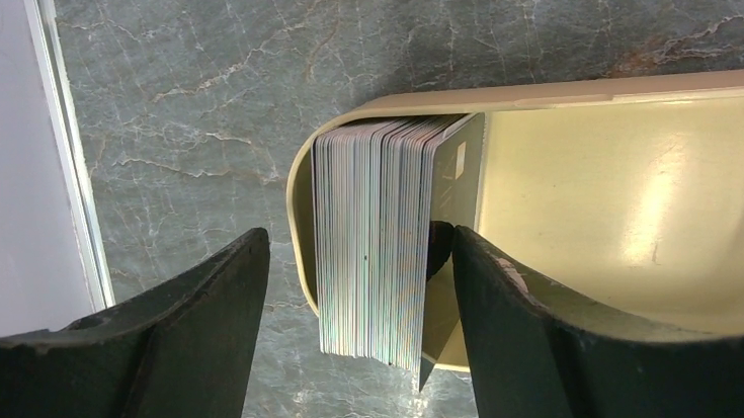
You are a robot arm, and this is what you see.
1. sideways offset the smooth tan oval dish seen at x=633, y=202 vs gripper
Answer in inches. Count left as positive.
-4.1
2. Along the gripper's pointing direction, how far is the fingertip plane from the smooth tan oval dish seen at x=633, y=202, in inches?
0.7
